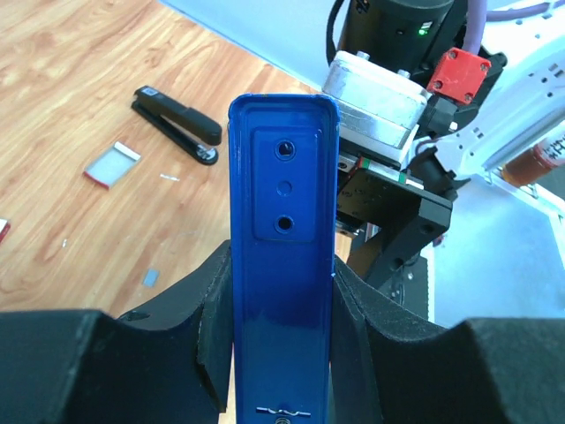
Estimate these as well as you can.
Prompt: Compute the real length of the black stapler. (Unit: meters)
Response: About 0.139 m.

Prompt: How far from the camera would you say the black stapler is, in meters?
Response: The black stapler sits about 0.503 m away.

